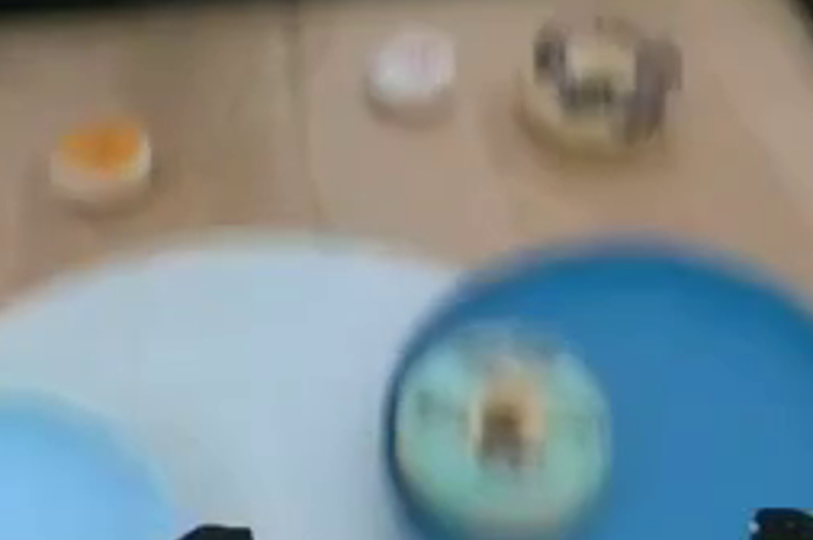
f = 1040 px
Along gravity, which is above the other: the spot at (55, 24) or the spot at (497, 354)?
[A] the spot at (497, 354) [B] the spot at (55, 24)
A

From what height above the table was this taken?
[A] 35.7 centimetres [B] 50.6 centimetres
A

